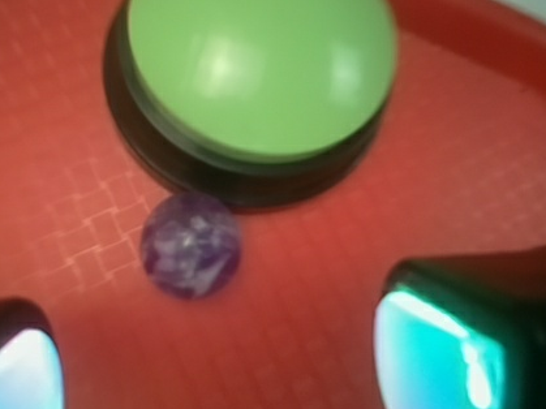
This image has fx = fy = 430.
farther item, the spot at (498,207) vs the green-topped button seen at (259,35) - the spot at (498,207)
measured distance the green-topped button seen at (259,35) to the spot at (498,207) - 4.1 in
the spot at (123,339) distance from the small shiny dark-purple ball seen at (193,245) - 1.6 in
